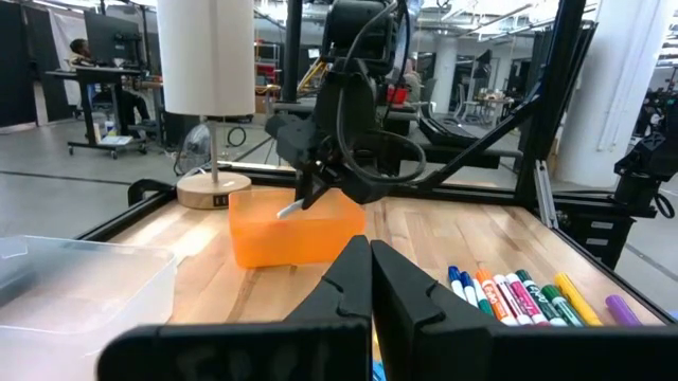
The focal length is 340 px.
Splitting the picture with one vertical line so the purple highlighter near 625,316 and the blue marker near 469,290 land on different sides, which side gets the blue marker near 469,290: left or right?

left

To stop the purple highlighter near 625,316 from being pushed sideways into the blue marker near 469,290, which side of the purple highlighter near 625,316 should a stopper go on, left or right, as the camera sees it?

left

